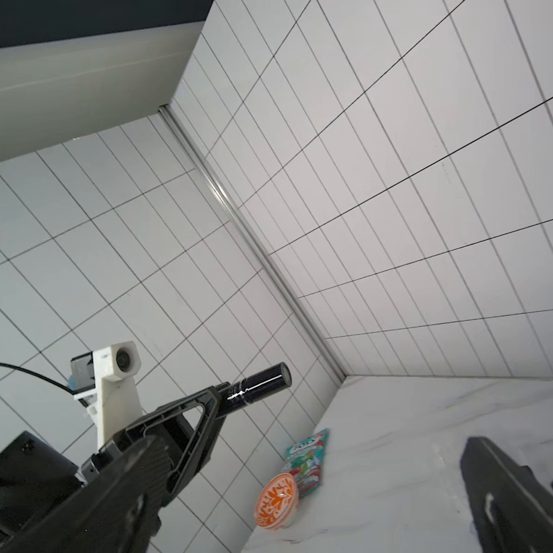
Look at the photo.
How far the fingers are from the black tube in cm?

18.0 cm

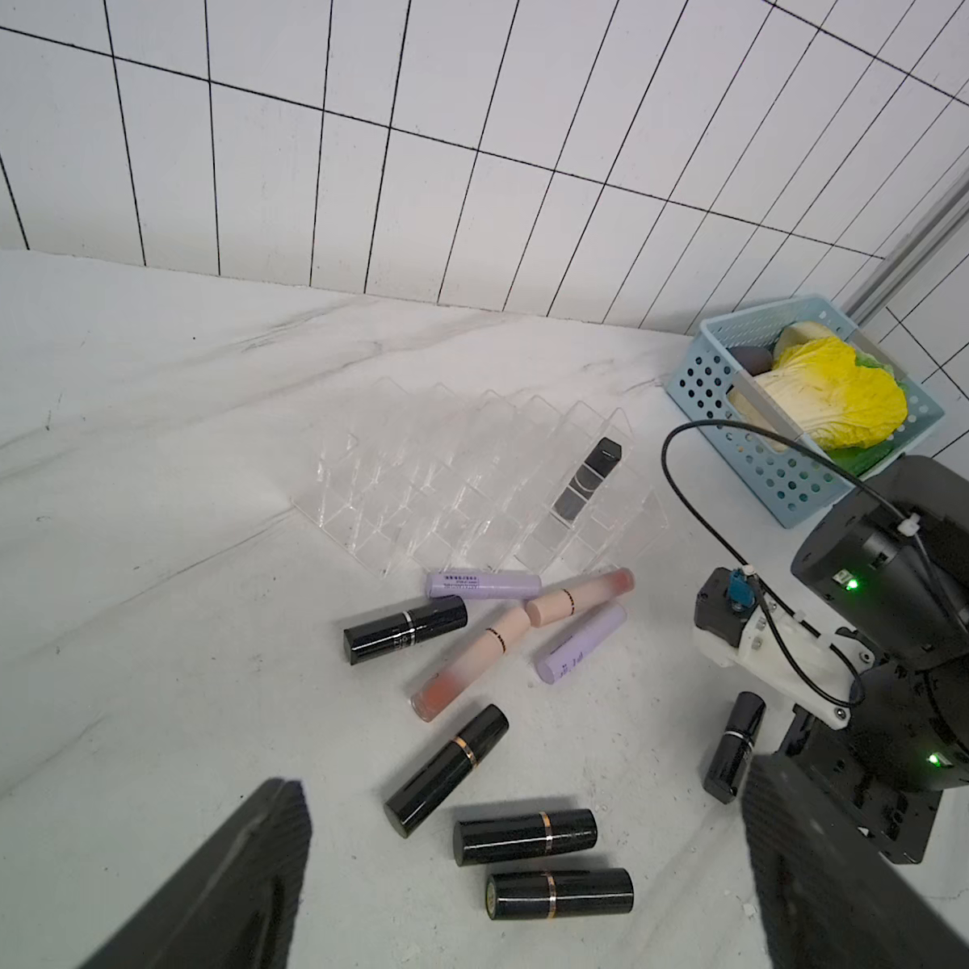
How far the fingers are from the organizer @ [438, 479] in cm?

33.3 cm

